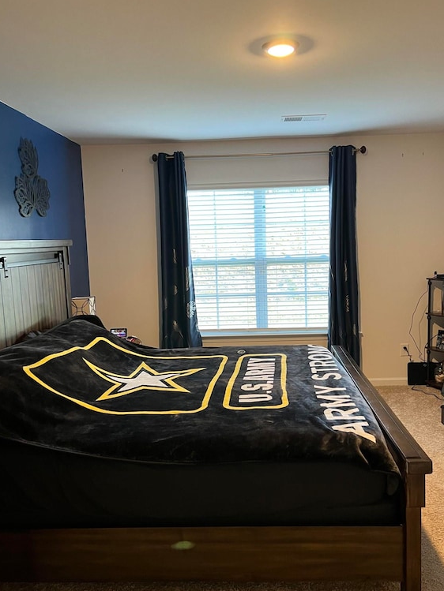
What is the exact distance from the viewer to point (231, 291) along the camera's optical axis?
4.80 m

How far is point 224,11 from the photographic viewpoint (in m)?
1.99

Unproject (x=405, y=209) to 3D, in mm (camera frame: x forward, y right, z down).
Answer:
(4525, 1663, -779)

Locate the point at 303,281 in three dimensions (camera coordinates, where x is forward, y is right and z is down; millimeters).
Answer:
(4744, 774, -134)

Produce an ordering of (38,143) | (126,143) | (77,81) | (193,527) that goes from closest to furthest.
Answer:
1. (193,527)
2. (77,81)
3. (38,143)
4. (126,143)

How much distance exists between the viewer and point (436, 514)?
8.34 feet

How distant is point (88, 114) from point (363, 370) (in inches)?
127

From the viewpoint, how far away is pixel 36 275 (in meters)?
3.34

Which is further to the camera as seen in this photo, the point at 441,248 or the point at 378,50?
the point at 441,248

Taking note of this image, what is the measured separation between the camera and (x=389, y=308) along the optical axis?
4619mm

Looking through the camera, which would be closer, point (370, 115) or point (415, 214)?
point (370, 115)

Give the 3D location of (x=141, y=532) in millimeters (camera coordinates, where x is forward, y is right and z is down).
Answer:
(1907, -304, 899)

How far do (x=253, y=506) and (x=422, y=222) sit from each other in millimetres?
3462

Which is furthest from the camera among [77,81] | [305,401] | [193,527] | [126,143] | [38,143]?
[126,143]

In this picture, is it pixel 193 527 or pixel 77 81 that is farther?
pixel 77 81

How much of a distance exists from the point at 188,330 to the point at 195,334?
0.32ft

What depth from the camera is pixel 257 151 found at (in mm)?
4529

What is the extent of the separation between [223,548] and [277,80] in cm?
242

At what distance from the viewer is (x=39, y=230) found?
366 centimetres

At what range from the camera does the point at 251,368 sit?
2.90 m

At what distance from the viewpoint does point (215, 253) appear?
477 cm

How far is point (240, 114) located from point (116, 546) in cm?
287

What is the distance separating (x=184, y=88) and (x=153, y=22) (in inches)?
35.6
